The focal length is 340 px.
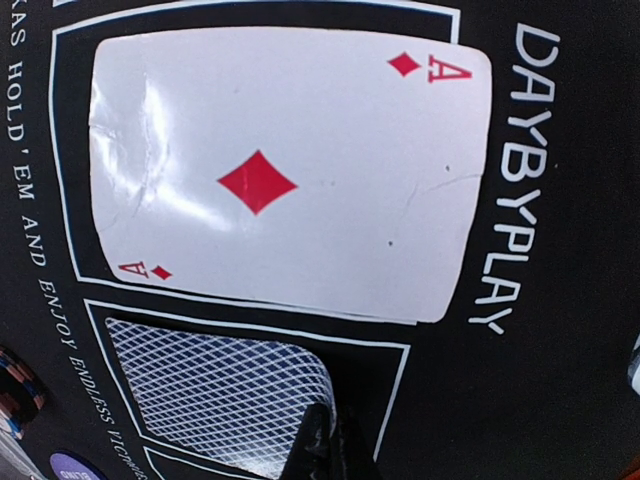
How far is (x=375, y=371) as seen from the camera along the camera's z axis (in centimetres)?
8.4

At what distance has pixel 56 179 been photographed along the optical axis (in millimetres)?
71

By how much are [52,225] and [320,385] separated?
89 millimetres

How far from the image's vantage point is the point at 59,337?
3.66 inches

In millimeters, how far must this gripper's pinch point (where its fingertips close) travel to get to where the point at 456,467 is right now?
56

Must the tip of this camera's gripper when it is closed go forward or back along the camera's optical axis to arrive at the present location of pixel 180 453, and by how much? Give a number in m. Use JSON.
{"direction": "forward", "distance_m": 0.021}

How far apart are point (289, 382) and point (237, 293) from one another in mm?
31

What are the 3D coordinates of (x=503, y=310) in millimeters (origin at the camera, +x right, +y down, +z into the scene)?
(44, 18, 74)

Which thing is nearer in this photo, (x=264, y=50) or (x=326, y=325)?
(x=264, y=50)

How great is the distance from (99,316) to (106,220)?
3.6 cm

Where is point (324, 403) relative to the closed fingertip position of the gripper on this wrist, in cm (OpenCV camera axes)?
(-0.2, -0.8, -0.3)

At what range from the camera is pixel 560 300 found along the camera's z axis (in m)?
0.072

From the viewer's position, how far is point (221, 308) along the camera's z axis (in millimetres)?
80

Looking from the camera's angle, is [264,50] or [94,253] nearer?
[264,50]

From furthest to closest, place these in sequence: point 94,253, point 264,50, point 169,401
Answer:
point 169,401
point 94,253
point 264,50

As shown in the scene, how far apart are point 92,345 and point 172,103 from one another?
3.36 inches

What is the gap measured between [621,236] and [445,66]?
64 millimetres

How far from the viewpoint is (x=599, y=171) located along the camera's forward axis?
60mm

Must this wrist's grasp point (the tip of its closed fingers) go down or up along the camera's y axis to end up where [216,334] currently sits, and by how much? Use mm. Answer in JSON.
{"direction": "up", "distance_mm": 29}

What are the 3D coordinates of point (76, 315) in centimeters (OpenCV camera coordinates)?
(-8.0, 2.5, 8.8)

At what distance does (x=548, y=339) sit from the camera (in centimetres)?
7.7

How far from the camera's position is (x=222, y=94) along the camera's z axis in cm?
6.0

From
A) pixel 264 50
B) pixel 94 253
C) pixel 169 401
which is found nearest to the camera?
pixel 264 50

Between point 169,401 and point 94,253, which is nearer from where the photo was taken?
point 94,253

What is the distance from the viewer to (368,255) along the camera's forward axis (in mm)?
71

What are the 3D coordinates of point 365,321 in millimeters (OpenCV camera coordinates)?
(10, 20, 78)

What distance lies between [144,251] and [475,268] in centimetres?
7.7
